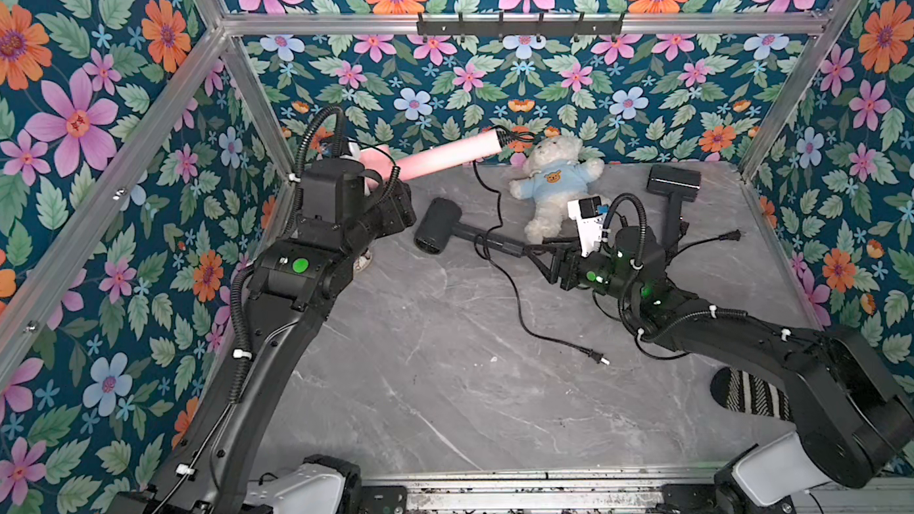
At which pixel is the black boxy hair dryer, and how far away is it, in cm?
(680, 183), 112.2 cm
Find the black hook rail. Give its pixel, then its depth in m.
(500, 27), 0.942 m
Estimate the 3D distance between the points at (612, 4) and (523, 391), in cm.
75.3
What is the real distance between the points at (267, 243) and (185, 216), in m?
0.261
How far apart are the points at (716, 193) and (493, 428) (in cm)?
78.6
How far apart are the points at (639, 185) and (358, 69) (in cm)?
71.8
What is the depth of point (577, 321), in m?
0.965
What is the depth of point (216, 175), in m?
0.981
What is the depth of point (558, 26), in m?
0.940
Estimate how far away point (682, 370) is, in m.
0.901
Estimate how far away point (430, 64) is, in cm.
104.2
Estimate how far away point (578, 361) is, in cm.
91.2
